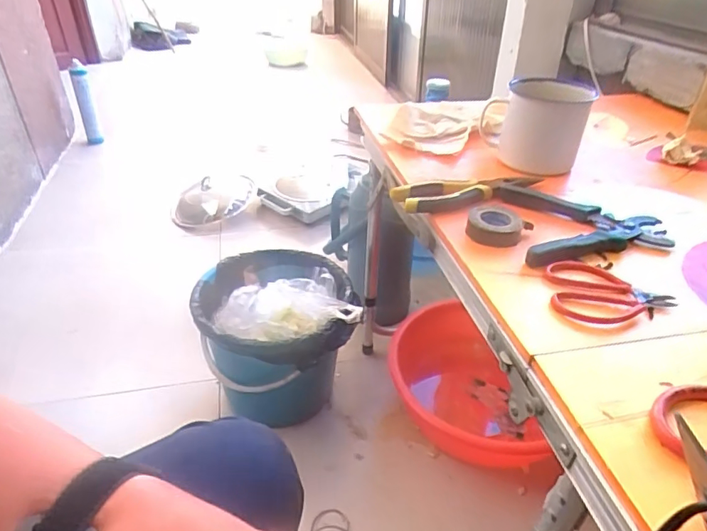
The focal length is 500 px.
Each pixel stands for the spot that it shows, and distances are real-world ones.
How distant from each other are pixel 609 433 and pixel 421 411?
1.843ft

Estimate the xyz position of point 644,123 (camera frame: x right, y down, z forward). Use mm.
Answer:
(428, -209, 739)

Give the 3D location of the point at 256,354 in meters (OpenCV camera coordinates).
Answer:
(-0.161, 0.147, 0.833)

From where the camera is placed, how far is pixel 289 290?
0.915 meters

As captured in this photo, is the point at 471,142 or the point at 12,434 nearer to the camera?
the point at 12,434

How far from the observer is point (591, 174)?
612 millimetres

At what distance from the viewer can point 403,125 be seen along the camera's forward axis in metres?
0.697

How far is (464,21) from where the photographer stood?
1685 millimetres

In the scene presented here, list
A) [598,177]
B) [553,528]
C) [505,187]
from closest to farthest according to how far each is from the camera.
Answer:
[553,528]
[505,187]
[598,177]

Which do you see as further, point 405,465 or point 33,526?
point 405,465

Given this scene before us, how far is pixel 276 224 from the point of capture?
1.620m

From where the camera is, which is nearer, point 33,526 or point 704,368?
point 33,526

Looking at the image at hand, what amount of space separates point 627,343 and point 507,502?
23.50 inches

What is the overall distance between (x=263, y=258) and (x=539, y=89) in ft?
2.012

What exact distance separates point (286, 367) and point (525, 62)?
75.3 cm

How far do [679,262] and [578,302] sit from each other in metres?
0.138

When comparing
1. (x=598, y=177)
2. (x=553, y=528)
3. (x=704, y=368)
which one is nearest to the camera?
(x=704, y=368)

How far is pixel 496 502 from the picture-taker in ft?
2.857

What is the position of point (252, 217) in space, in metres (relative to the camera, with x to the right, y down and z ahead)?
(-0.334, -0.158, 1.653)

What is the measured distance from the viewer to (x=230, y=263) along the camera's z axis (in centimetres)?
99.7

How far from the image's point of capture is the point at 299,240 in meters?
1.592

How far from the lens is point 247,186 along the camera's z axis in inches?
68.68

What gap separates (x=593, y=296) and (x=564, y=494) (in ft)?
0.524
